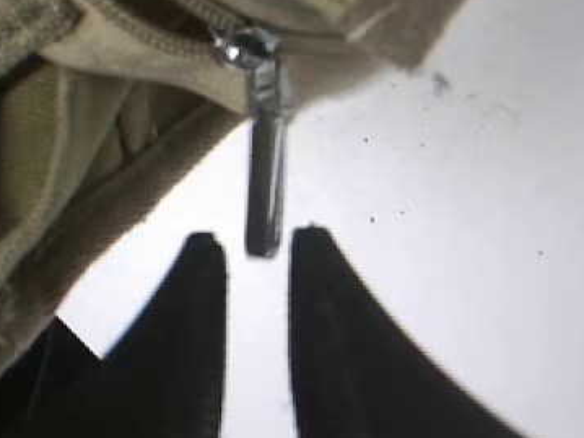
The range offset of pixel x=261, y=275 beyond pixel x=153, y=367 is 249 mm.
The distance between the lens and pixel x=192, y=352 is 87 mm.
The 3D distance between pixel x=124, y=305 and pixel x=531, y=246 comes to 171 mm.
